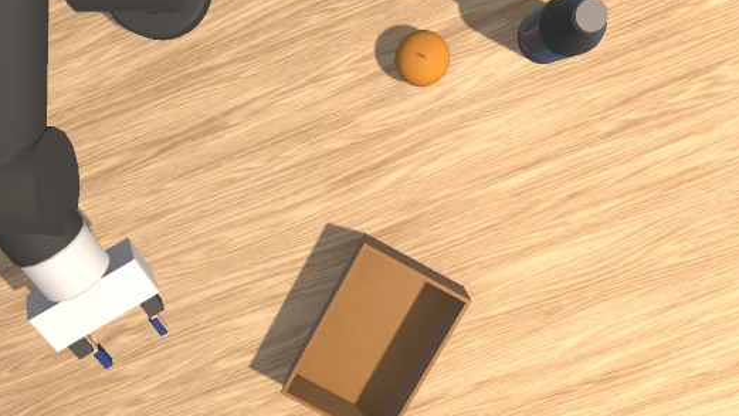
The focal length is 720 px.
A straight line from the bin at (x=375, y=340) to the bottle at (x=563, y=27) would be 17.1 inches long.
The bin at (x=375, y=340) appears at a camera distance of 35.7 inches.
The photo places the bottle at (x=563, y=27) at a depth of 28.2 inches.
